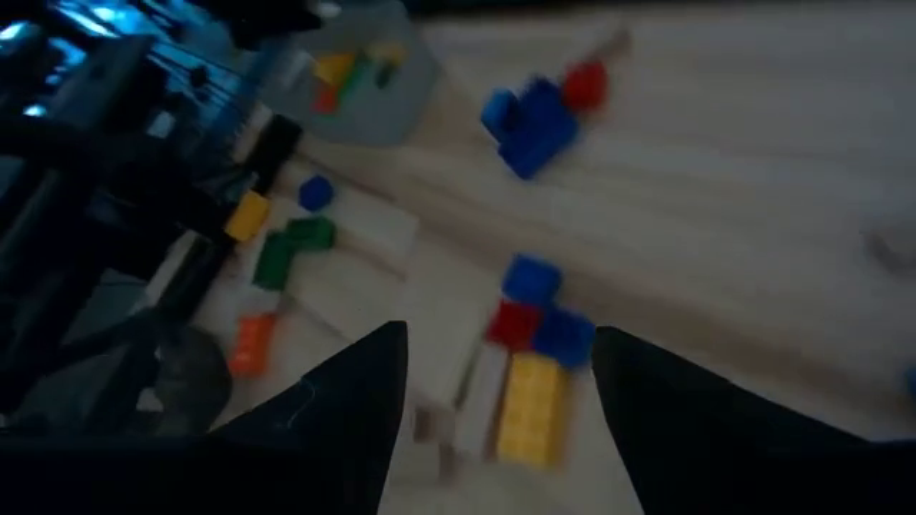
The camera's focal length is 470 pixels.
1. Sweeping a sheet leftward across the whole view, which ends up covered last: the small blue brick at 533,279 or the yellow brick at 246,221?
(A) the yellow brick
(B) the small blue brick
(A) the yellow brick
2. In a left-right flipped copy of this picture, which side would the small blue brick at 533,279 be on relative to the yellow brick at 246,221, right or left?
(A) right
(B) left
(B) left
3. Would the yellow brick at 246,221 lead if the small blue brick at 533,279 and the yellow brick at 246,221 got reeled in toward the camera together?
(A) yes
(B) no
(B) no
